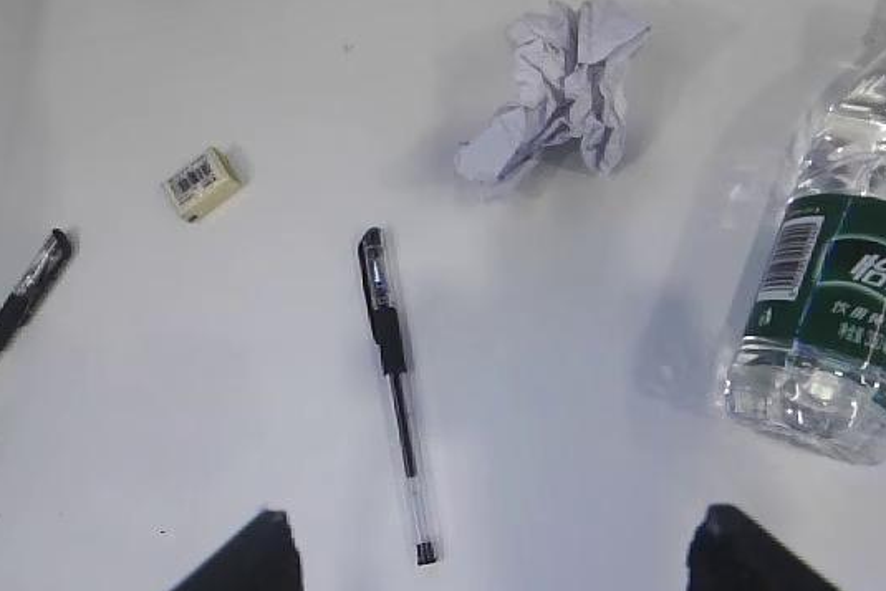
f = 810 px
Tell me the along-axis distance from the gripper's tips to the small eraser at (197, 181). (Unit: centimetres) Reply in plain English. Along the gripper's pointing direction, the small eraser at (197, 181) lies ahead of the fingertips by 29.7 centimetres.
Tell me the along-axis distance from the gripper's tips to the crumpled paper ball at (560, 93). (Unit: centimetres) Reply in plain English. Along the gripper's pointing direction, the crumpled paper ball at (560, 93) lies ahead of the fingertips by 23.6 centimetres.
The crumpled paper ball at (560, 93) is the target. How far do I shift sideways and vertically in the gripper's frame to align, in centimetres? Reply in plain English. To center the crumpled paper ball at (560, 93) on the tool axis, the gripper moves 3.3 centimetres to the right and 3.6 centimetres up.
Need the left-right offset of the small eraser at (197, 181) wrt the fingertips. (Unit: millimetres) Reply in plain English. Taken left-right from the claw, the small eraser at (197, 181) is located 134 millimetres to the left.
